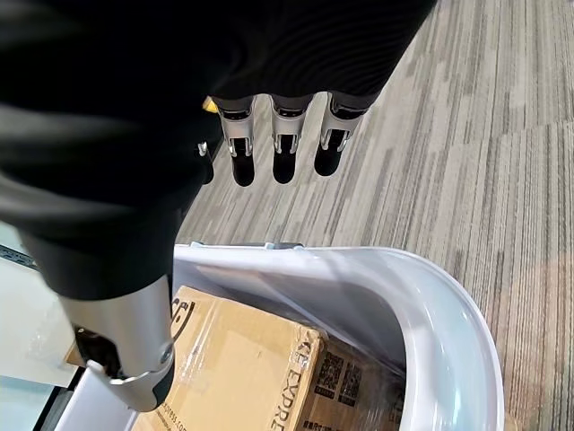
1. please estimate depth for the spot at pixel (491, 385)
Close to 0.090m.
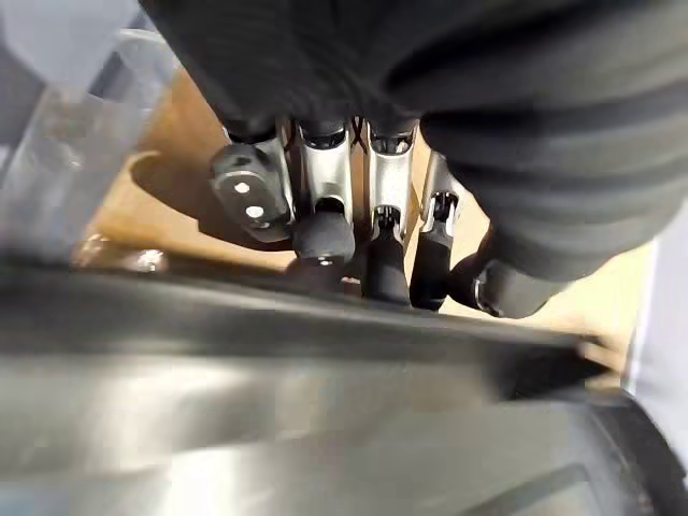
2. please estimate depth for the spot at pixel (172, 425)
Close to 0.074m.
